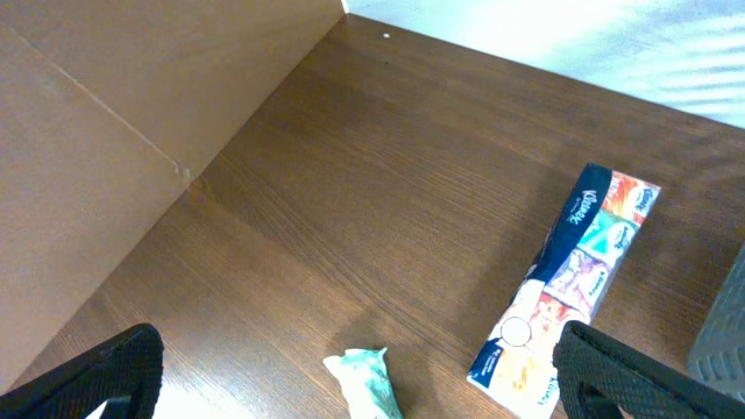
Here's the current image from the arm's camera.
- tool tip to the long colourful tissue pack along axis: 21.4 cm
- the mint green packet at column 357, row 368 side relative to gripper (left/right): left
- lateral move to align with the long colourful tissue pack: right 17.7 cm
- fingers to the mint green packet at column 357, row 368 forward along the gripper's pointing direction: 19.9 cm
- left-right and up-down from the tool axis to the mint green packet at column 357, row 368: left 1.5 cm, down 23.5 cm
